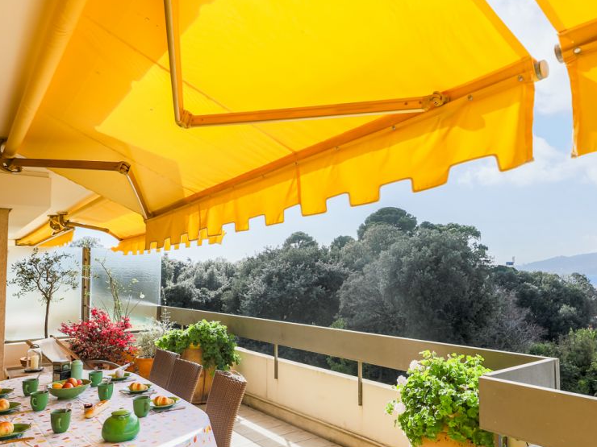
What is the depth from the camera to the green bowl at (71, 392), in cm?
383.6
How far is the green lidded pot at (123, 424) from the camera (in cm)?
293.8
